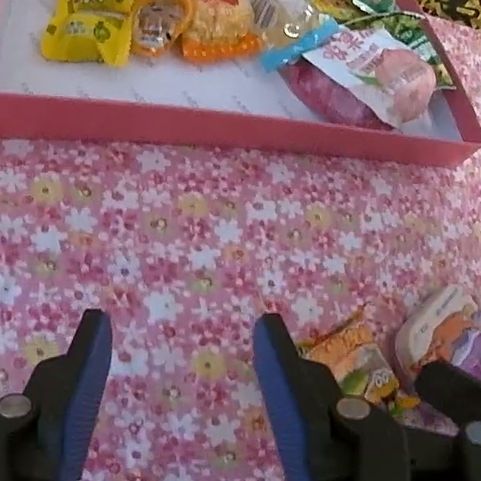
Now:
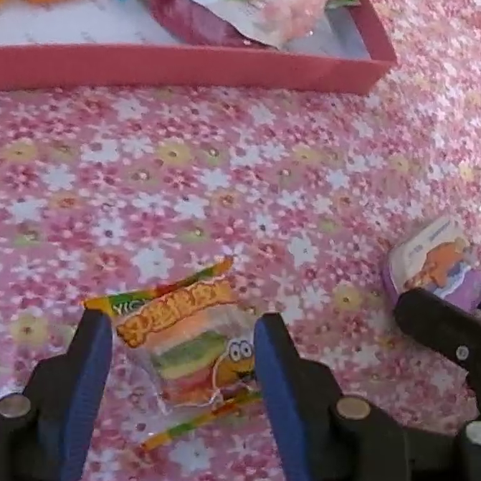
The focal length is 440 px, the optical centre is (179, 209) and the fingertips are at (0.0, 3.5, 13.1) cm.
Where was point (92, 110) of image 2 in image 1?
[250, 172]
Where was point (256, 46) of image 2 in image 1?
[385, 129]
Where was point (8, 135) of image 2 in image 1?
[179, 188]
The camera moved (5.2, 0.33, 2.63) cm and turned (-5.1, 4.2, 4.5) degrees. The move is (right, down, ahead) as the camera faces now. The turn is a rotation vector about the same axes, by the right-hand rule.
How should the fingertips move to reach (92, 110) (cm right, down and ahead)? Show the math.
Match in image 1: (250, 172)
Lens distortion: small
Corrected for the turn = (250, 172) rotated by (5.1, -4.2, -4.5) degrees = (213, 128)
Shift in x = 213 − 92 = 121 px
Pixels from centre = 213 − 179 = 34 px
Depth = (focal length × move right − pixels from centre × move ahead) ÷ shift = (440 × 5.2 − 34 × 2.63) ÷ 121 = (2288 − 89.42) ÷ 121 = 2198.58 ÷ 121 = 18.2 cm
Right of the camera = (x − centre x) × depth ÷ focal length = (92 − 179) × 18.2 ÷ 440 = -3.6 cm
Down from the camera = (y − centre y) × depth ÷ focal length = (110 − 209) × 18.2 ÷ 440 = -4.1 cm
Offset = (right, down, depth) − fingertips = (-3.6, -4.1, 18.2) − (0.0, 3.5, 13.1) = (-3.6, -7.6, 5.1) cm
Would closing now pinch that exact spot? no
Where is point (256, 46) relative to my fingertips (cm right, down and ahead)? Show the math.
Match in image 1: (385, 129)
Lens distortion: too large to triangulate
Depth by eye ≈ 18.0 cm
Right of the camera ≈ 3.3 cm
Down from the camera ≈ -7.1 cm
Offset = (right, down, depth) − fingertips = (3.3, -7.1, 18.0) − (0.0, 3.5, 13.1) = (3.3, -10.6, 4.9) cm
Would closing now pinch that exact spot? no
